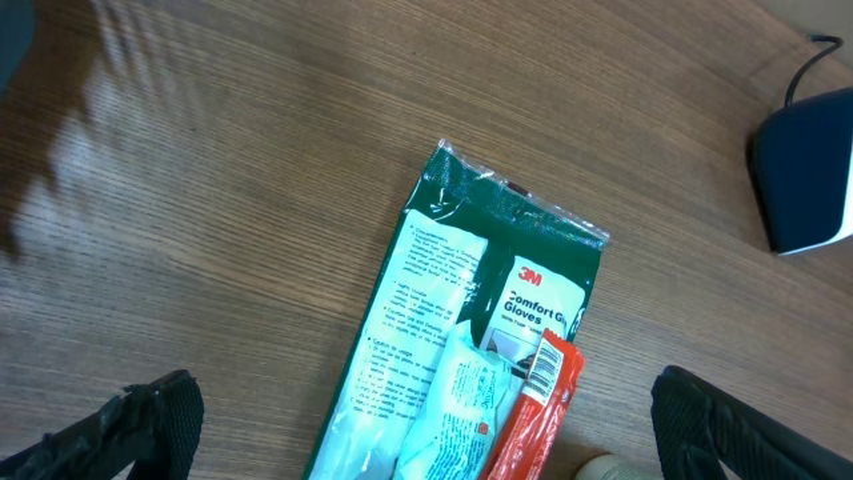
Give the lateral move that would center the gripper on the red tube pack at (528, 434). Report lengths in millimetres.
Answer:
right by 51 millimetres
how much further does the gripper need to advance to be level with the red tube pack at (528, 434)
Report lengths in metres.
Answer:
0.081 metres
